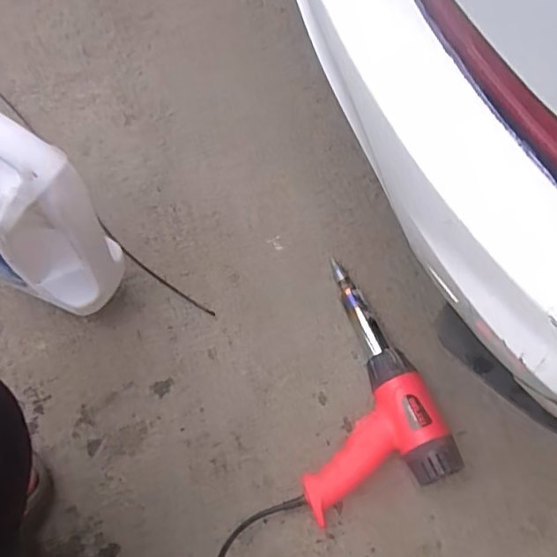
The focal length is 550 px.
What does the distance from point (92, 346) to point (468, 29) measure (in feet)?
1.92

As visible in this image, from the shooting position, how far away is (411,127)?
78.3 cm

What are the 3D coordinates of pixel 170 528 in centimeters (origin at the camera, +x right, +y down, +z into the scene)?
(-12.1, 28.1, 62.3)

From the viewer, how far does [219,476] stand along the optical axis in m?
0.66

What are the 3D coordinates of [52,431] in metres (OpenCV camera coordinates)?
(-0.271, 0.184, 0.666)

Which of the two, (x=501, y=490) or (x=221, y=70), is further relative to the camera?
(x=221, y=70)

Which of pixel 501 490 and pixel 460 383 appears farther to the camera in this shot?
pixel 460 383

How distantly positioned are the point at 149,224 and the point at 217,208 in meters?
0.10

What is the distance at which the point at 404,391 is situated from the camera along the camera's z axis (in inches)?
25.55

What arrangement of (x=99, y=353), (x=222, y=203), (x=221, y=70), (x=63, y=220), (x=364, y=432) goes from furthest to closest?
(x=221, y=70), (x=222, y=203), (x=99, y=353), (x=364, y=432), (x=63, y=220)

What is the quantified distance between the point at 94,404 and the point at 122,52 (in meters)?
0.58

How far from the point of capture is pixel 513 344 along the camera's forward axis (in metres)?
0.35

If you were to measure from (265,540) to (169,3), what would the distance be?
89.1 cm

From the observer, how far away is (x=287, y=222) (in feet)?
2.67

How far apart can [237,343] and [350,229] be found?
0.765ft

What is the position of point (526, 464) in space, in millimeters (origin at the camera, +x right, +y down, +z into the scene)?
(298, 224, 666)

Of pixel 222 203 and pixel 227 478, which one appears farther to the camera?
pixel 222 203

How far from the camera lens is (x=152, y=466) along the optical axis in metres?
0.66

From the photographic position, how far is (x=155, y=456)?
2.181 feet

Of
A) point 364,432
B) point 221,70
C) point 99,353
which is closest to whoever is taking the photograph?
point 364,432

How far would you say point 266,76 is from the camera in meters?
0.94

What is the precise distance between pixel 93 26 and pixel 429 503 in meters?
0.90

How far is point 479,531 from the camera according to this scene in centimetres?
64.3
